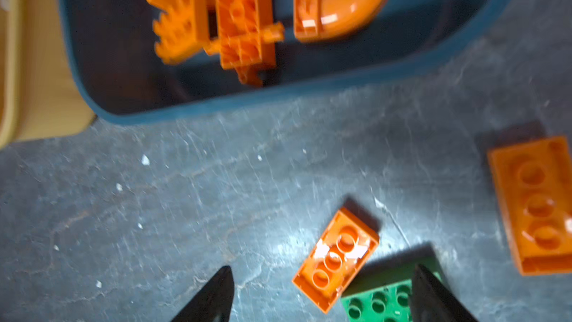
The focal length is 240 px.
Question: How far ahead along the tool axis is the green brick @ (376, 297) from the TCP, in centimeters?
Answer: 3.0

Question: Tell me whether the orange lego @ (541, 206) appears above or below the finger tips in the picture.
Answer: above

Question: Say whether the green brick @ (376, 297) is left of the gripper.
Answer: no

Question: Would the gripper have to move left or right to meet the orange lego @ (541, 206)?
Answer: right

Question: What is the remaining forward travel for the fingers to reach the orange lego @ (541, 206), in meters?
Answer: 0.036

